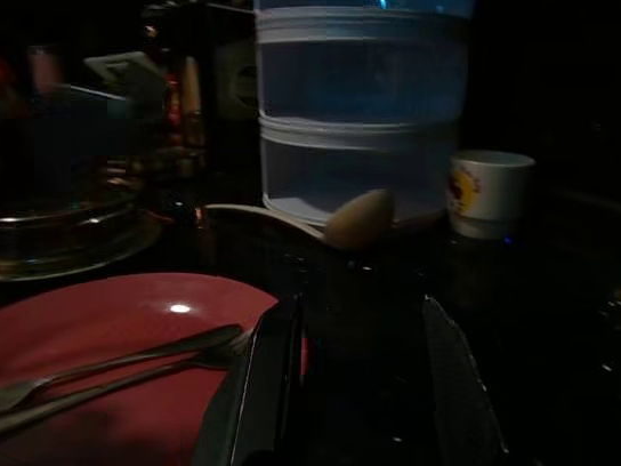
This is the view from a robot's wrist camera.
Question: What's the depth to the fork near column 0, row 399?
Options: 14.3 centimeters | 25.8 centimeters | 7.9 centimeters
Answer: 25.8 centimeters

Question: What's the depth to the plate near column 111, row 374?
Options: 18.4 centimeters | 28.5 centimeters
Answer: 28.5 centimeters

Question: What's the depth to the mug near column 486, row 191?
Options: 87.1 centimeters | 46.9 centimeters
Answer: 46.9 centimeters

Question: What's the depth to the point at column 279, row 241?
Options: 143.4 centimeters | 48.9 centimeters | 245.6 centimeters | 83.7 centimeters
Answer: 48.9 centimeters

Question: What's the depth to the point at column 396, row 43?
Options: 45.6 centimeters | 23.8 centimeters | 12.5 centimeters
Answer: 45.6 centimeters

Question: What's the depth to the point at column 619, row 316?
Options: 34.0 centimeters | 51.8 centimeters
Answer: 34.0 centimeters

